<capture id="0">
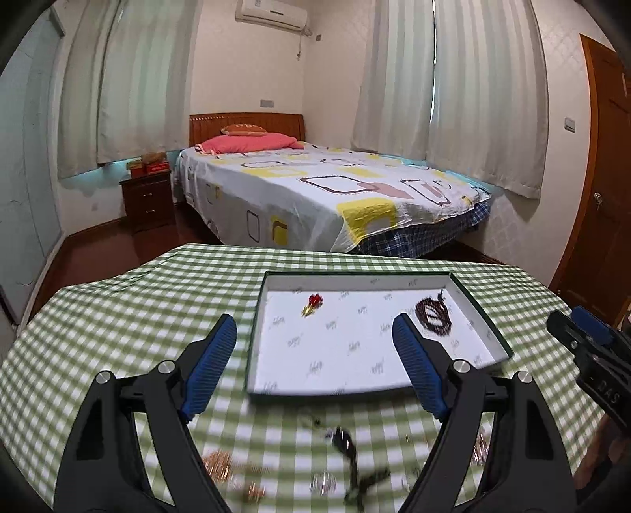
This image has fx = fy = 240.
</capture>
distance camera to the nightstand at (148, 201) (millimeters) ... 1656
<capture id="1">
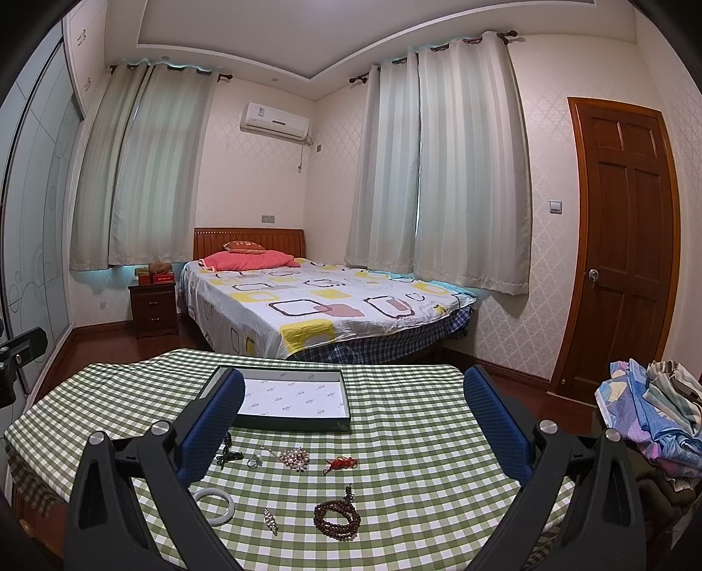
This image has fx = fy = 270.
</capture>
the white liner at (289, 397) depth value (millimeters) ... 596
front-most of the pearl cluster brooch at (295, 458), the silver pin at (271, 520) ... silver pin
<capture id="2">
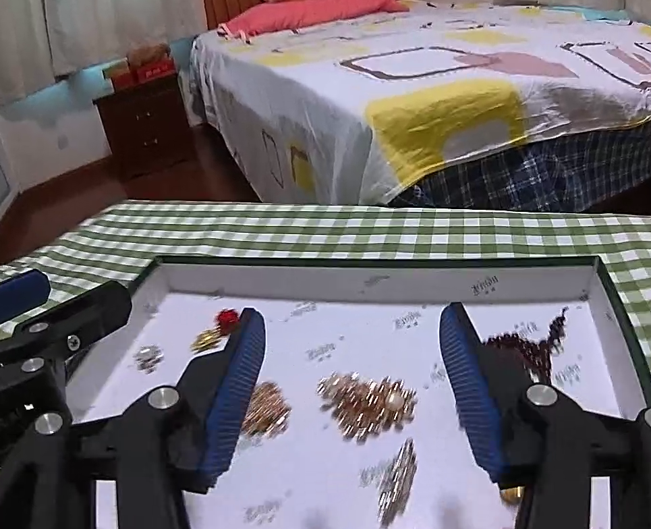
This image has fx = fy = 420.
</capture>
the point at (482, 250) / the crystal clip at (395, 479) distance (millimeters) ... 220
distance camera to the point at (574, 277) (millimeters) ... 239
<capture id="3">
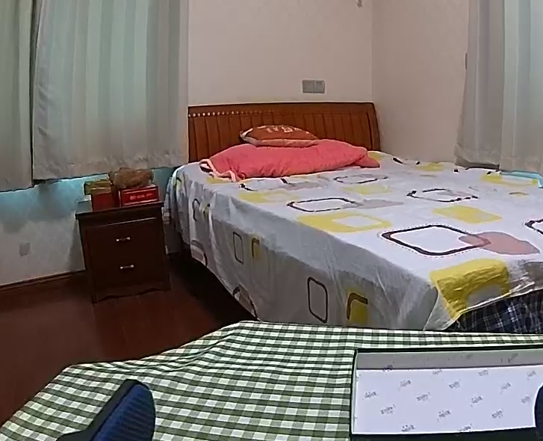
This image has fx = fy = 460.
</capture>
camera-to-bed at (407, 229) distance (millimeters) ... 1192
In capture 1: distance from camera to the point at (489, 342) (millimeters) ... 1770
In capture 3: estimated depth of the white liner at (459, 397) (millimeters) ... 571
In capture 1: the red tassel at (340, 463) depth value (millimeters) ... 391
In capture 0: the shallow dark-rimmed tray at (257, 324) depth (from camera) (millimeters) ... 291
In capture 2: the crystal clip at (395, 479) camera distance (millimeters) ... 182
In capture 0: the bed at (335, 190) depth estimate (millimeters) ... 714
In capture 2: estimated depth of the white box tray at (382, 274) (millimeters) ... 276
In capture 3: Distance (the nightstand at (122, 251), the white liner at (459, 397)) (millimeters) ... 2060
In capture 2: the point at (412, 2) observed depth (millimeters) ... 2086
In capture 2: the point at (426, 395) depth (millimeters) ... 220
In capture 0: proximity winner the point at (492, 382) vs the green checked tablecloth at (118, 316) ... point at (492, 382)
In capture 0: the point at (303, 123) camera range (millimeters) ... 2699
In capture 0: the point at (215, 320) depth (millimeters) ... 320
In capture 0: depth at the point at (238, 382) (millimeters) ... 236
